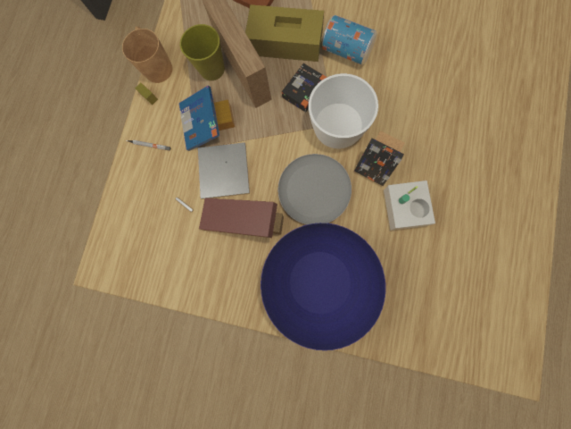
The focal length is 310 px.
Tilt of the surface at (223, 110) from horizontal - 0 deg
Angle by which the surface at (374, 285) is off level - 66 deg
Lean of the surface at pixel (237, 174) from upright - 90 deg
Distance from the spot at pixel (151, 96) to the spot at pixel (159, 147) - 12.4 cm
